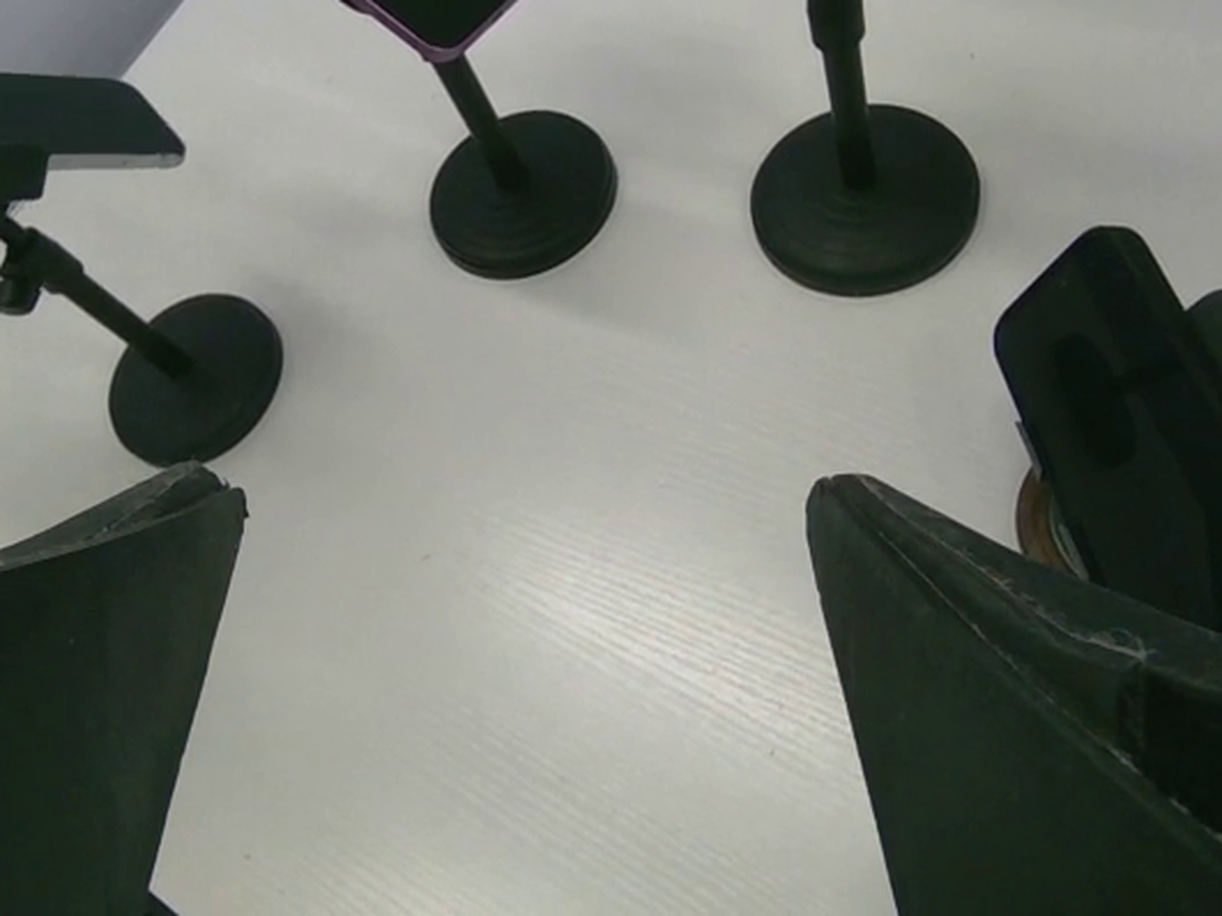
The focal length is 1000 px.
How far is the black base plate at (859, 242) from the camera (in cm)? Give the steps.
Physical size ≈ 10.9 cm
Edge pixels: (753, 221), (977, 182)
Apparent size = √((977 - 753)² + (221 - 182)²) = 227 px
Distance from the camera = focal length · physical size / apparent size = 1000 · 10.9 / 227 = 48.0 cm
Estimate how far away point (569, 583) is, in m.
0.469
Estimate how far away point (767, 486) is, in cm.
46.0
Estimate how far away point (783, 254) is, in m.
0.502
